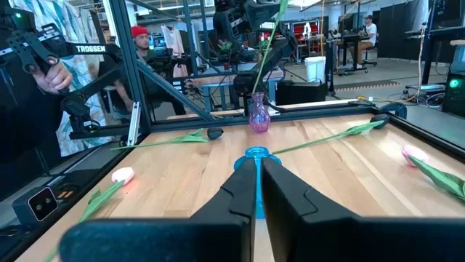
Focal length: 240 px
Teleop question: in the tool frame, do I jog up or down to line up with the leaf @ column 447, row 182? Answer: Down.
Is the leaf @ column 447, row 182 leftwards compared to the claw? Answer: No.
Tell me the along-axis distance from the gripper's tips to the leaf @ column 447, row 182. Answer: Approx. 0.209 m.
